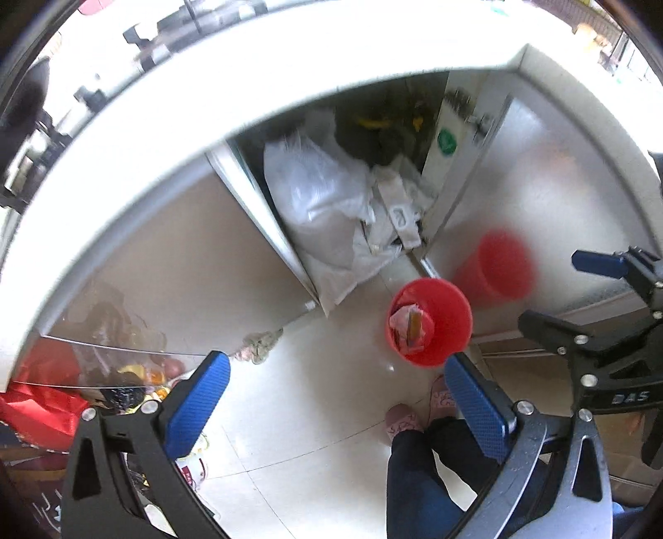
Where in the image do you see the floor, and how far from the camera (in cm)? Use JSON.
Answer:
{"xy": [290, 415], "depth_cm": 75.6}

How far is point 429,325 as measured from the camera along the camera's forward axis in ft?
2.571

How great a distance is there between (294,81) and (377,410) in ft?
2.771

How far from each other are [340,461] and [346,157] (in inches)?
34.78

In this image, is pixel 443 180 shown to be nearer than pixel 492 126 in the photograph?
No

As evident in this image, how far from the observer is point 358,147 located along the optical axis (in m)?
0.509

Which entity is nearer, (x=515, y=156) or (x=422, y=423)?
(x=515, y=156)

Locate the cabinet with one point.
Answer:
(249, 174)

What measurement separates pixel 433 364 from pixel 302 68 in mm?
587

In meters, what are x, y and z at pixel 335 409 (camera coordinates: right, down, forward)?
(-0.001, 0.429, 0.752)

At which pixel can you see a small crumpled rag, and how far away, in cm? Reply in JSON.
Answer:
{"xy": [259, 346], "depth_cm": 80.9}

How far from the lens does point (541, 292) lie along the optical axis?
335 millimetres

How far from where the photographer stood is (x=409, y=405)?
732mm

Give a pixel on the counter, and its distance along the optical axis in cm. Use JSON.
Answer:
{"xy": [174, 137], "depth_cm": 11.9}

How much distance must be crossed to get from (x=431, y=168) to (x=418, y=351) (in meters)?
0.557

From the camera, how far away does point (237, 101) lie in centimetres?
12.2

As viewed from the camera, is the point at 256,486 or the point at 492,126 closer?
the point at 492,126

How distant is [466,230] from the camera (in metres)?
0.490

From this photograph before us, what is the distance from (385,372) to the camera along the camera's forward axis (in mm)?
773

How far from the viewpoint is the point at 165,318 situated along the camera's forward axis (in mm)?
375

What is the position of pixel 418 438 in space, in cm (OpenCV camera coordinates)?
(23.1, 44.8, 57.7)
